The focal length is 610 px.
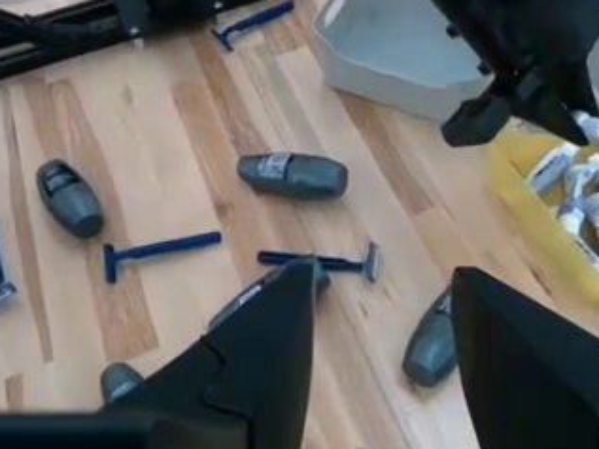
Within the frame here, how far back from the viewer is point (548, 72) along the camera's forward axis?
0.45 metres

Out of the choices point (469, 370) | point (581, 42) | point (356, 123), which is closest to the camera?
point (469, 370)

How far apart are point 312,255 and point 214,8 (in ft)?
1.21

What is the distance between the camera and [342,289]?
1.897ft

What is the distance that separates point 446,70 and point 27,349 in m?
0.53

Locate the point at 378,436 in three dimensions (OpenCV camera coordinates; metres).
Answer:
(0.066, 0.173, 0.511)

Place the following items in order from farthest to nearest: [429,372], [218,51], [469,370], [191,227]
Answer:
[218,51]
[191,227]
[429,372]
[469,370]

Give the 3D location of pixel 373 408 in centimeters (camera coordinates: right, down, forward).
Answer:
(6.3, 15.4, 52.3)

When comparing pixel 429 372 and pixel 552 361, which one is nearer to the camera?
pixel 552 361

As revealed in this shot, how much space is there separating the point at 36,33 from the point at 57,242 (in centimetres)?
26.8

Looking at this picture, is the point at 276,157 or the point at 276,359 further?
the point at 276,157

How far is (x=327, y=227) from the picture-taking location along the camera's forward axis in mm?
614

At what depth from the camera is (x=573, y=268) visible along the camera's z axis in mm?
543

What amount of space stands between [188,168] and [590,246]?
41.2cm

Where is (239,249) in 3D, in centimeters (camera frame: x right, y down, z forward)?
(-5.8, 2.4, 60.7)

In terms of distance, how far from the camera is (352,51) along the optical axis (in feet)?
2.40

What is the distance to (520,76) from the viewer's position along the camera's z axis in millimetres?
456

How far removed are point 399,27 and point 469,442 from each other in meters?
0.48

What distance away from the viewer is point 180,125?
0.69 metres

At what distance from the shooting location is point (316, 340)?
1.823 ft

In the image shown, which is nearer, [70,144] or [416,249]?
[416,249]

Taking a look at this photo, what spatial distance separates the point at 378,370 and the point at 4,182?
1.449ft

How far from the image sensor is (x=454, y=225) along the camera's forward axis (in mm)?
606
